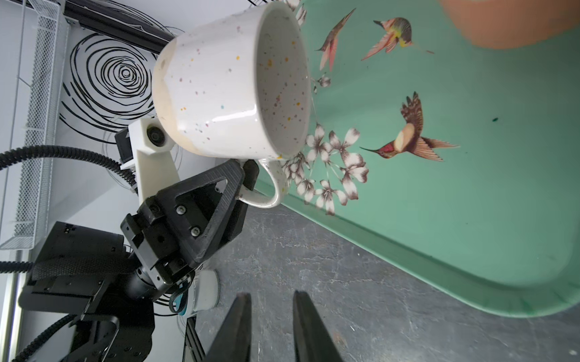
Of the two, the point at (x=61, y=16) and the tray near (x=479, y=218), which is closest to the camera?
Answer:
The tray near (x=479, y=218) is closer.
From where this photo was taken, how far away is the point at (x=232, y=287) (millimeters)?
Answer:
Estimated at 471 mm.
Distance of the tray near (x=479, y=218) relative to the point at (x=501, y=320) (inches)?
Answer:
About 2.4 in, straight-line.
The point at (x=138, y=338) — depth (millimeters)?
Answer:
The depth is 225 mm.
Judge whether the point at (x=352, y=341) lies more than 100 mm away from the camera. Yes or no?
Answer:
Yes
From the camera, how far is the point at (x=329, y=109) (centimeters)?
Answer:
The camera is 29.1 cm from the point at (x=329, y=109).
